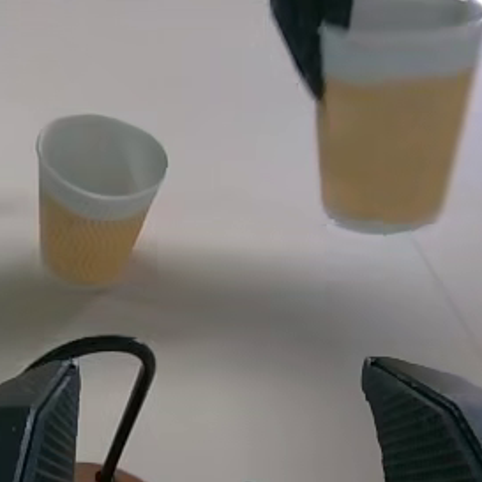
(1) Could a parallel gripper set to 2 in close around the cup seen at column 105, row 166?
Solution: No.
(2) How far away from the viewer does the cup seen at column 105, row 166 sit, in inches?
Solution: 16.0 in.
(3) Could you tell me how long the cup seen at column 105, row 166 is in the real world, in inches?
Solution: 3.9 in.
